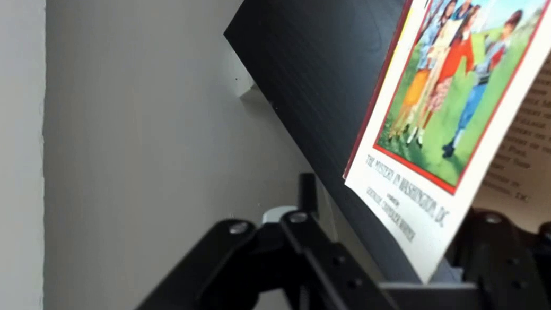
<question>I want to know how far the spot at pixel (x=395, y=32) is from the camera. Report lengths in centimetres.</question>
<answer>28.0 cm</answer>
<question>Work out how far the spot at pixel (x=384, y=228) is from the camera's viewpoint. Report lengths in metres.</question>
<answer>0.269 m</answer>
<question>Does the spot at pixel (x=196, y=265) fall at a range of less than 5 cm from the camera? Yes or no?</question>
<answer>no</answer>
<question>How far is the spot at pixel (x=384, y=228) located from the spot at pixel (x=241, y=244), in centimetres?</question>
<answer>18.2 cm</answer>
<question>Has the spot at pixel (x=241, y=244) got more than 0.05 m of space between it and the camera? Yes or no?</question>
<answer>yes</answer>
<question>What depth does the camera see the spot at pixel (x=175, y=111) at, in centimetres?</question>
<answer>48.8 cm</answer>
